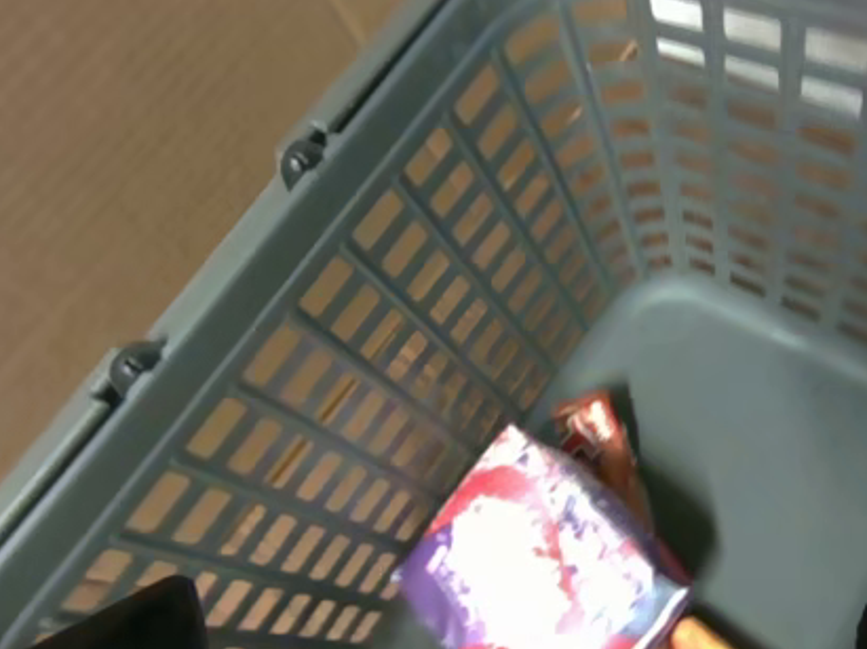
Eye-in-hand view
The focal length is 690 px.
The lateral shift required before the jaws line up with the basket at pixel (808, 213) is 13.8 cm to the right.
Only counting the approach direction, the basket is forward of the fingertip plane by 26.9 cm.
